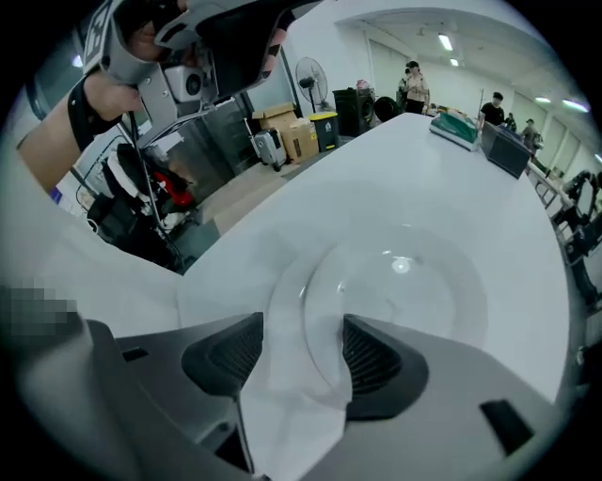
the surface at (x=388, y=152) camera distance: 0.243 metres
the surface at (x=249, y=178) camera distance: 1.857 metres
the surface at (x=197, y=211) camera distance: 1.708 metres
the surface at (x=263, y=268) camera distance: 0.157 metres
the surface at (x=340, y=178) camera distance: 0.218 metres
